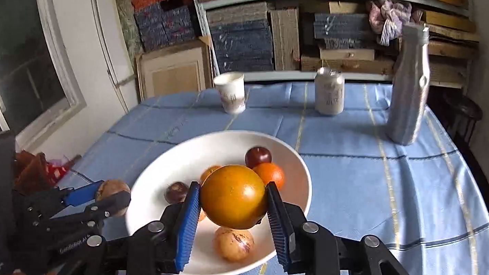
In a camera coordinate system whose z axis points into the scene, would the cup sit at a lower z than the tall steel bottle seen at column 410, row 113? No
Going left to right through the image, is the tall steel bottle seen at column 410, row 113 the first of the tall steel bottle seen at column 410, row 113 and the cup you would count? No
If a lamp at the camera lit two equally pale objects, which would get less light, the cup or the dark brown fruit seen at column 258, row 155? The cup
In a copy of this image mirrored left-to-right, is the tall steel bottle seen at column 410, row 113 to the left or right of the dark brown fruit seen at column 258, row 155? Left
